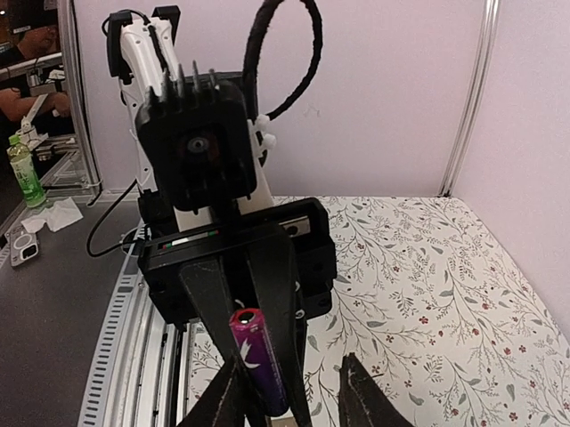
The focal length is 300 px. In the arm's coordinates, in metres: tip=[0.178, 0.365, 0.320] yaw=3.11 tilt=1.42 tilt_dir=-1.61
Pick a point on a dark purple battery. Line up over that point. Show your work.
Dark purple battery: pixel (248, 320)
Spot straight below the gripper: (289, 375)
Gap right in the image: about -0.013 m
Gap up in the image: about 0.002 m
Image right, in the arm's axes = (cos(yaw), sin(yaw)) = (cos(3.11), sin(3.11)) = (-1.000, 0.032)
Image up, in the arm's axes = (-sin(yaw), cos(yaw)) = (-0.032, -1.000)
Move = gap right * image right + gap up * image up = -0.013 * (-1.000, 0.032) + 0.002 * (-0.032, -1.000) = (0.013, -0.002) m
Goal = tip + move = (0.178, 0.365) + (0.013, -0.002) = (0.191, 0.363) m
Distance to move = sqrt(0.013^2 + (-0.002)^2) = 0.013 m
Already lined up (within 0.02 m)? 0.013 < 0.02, so yes
